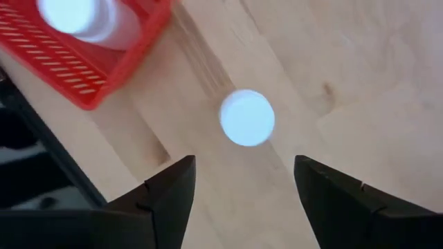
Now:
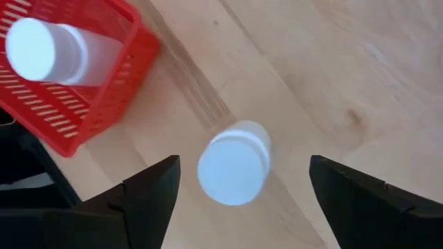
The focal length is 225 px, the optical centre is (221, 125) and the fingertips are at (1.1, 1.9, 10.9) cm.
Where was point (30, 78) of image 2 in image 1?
[62, 29]
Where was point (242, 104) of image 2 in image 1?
[242, 75]
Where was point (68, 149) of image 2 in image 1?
[90, 103]
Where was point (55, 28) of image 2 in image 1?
out of view
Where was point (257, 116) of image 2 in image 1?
[255, 86]
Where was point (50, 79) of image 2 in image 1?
[82, 32]
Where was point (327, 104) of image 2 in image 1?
[308, 79]
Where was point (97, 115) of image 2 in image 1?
[120, 75]
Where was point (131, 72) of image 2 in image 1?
[146, 39]
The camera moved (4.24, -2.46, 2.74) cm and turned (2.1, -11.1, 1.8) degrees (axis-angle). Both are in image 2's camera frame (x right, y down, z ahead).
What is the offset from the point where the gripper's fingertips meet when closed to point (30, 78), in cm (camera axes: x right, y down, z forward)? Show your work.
In image 1: (62, 29)
Lens distortion: small
With the camera's turn undone = (62, 29) rotated by (-2.1, 11.1, -1.8) degrees = (119, 52)
Parallax in x = 119 - 30 = 89 px
Pixels from centre = 119 - 221 = -102 px
Depth = (focal length * move right - pixels from centre * move ahead) / parallax = (225 * 4.24 - (-102) * 2.74) / 89 = (954 - (-279.48)) / 89 = 1233.48 / 89 = 13.9 cm
Right of the camera ≈ -12.0 cm
Down from the camera ≈ -2.9 cm
Offset = (right, down, depth) - fingertips = (-12.0, -2.9, 13.9) - (1.1, 1.9, 10.9) = (-13.1, -4.8, 3.0) cm
Between the fingers? no
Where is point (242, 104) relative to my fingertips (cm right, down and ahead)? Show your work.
In image 1: (242, 75)
Lens distortion: small
With the camera's turn undone = (242, 75) rotated by (-2.1, 11.1, -1.8) degrees = (285, 81)
Parallax in x = 285 - 242 = 43 px
Pixels from centre = 285 - 221 = 64 px
Depth = (focal length * move right - pixels from centre * move ahead) / parallax = (225 * 4.24 - 64 * 2.74) / 43 = (954 - 175.36) / 43 = 778.64 / 43 = 18.1 cm
Right of the camera = (x - centre x) * depth / focal length = (242 - 221) * 18.1 / 225 = 1.7 cm
Down from the camera = (y - centre y) * depth / focal length = (104 - 125) * 18.1 / 225 = -1.7 cm
Offset = (right, down, depth) - fingertips = (1.7, -1.7, 18.1) - (1.1, 1.9, 10.9) = (0.6, -3.6, 7.2) cm
Between the fingers? no
